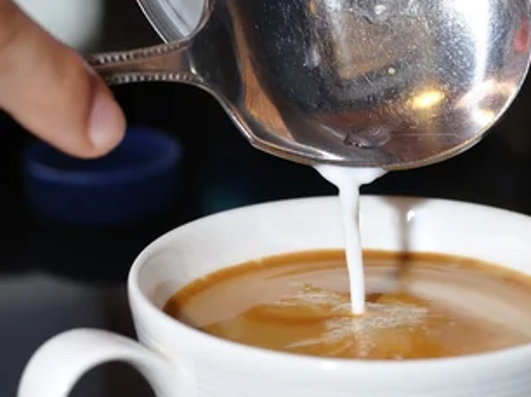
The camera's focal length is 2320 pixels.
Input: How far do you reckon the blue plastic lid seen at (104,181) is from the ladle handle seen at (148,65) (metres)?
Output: 0.171 m.
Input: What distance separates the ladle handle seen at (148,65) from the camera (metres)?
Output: 0.469 m.
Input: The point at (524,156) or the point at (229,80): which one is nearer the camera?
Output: The point at (229,80).
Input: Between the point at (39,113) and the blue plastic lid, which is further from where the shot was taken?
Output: The blue plastic lid.
